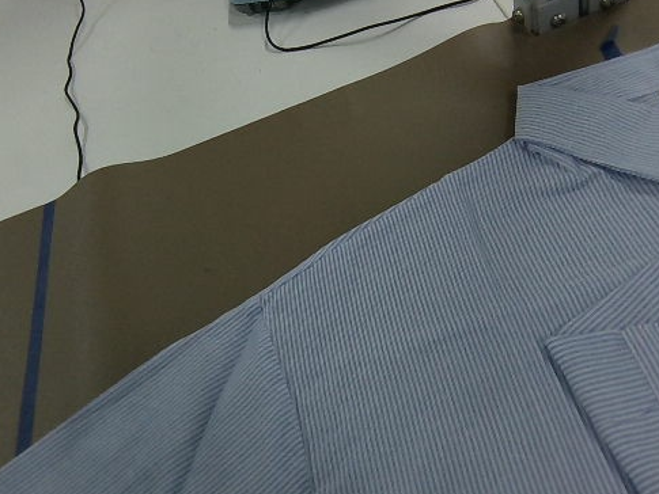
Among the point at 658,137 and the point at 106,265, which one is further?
the point at 106,265

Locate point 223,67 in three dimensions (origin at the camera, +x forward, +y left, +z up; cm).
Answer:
(68.5, 11.7, 20.0)

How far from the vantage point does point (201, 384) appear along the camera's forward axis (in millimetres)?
337

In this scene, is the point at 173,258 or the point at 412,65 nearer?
the point at 173,258

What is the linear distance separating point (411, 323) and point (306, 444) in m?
0.08

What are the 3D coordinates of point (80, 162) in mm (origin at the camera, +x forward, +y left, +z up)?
(666, 268, 92)

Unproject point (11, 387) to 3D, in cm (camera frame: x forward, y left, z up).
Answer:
(37.9, 19.3, -8.6)

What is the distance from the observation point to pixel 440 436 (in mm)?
290

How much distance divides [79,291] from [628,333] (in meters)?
0.32

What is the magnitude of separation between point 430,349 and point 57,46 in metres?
0.73

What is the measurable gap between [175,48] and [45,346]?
0.46 metres

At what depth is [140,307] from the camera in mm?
385

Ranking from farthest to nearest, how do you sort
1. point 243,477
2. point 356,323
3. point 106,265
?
point 106,265 → point 356,323 → point 243,477

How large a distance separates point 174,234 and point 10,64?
59.0 cm

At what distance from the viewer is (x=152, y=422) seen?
0.34 metres

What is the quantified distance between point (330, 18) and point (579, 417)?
52.4cm

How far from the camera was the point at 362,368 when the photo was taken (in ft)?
1.05

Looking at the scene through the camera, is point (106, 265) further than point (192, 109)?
No

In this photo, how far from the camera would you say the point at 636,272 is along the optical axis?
307 millimetres

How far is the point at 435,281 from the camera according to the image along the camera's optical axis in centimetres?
33.6

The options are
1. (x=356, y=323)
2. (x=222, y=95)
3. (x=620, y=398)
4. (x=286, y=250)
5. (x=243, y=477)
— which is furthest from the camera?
(x=222, y=95)

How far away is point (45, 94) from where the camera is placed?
76.5 cm

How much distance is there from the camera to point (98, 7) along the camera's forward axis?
84.8 centimetres
